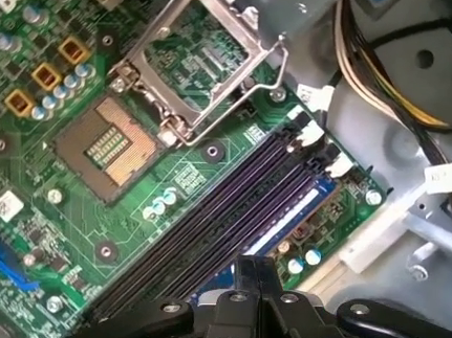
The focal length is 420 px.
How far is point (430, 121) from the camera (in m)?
0.21
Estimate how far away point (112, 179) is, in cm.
20.7
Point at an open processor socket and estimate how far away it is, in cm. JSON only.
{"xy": [109, 147], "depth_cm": 20.7}
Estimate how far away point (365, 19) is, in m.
0.21
